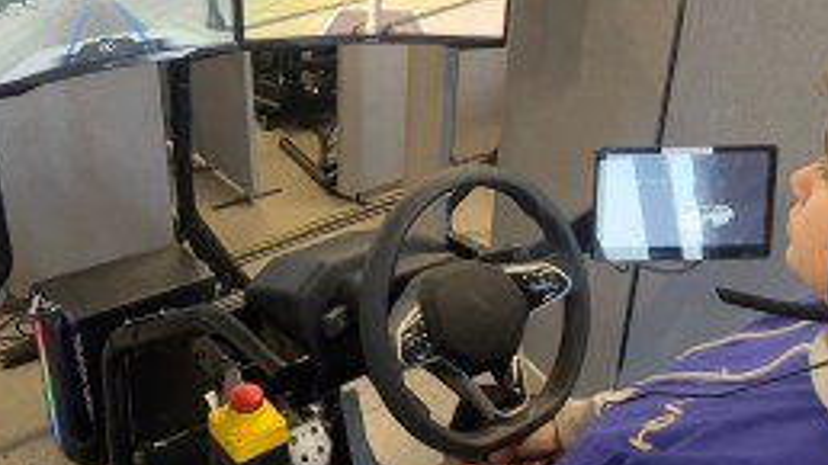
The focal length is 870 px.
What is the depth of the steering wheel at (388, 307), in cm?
99.5
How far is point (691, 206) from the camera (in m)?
1.19
